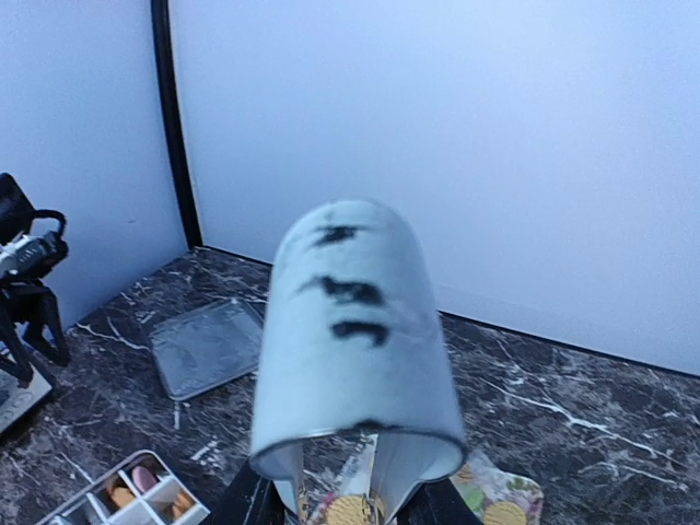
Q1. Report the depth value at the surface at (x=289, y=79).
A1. 58.4cm

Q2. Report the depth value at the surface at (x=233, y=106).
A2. 66.8cm

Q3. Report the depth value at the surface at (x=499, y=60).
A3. 41.8cm

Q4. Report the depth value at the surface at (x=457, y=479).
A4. 32.8cm

